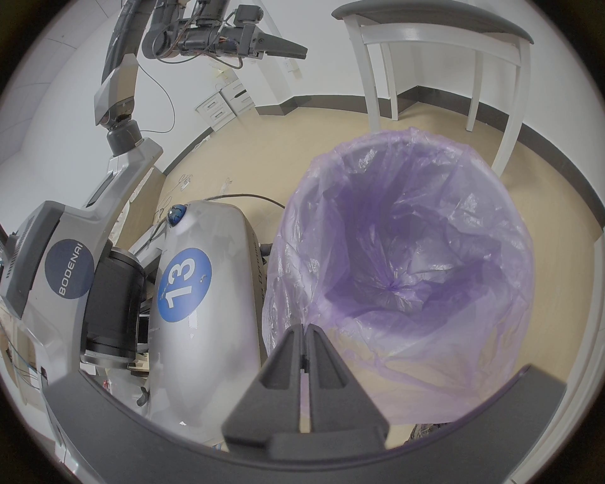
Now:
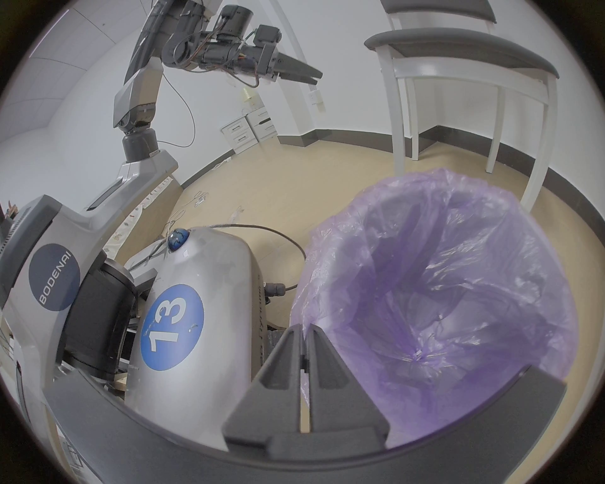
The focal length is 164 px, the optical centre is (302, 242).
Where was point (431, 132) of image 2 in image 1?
[411, 93]
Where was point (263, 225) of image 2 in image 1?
[252, 193]
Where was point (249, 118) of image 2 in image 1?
[224, 92]
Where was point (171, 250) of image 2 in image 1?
[172, 224]
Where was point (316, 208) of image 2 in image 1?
[300, 173]
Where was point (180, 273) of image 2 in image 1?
[184, 241]
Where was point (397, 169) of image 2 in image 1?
[372, 128]
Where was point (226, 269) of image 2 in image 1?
[224, 231]
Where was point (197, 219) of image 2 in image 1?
[185, 202]
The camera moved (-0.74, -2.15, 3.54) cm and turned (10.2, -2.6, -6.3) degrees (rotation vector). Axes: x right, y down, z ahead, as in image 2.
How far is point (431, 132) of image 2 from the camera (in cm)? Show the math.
Same point in image 1: (411, 93)
Lens distortion: too large to triangulate
Depth by eye ~ 57.3 cm
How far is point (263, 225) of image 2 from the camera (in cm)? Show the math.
Same point in image 1: (252, 193)
Lens distortion: small
Without the rotation = (252, 193) rotated by (-10.2, 2.6, 6.3) degrees = (266, 219)
Parallax in y = 219 - 225 = -6 px, too small to triangulate
Depth by eye ~ 64.7 cm
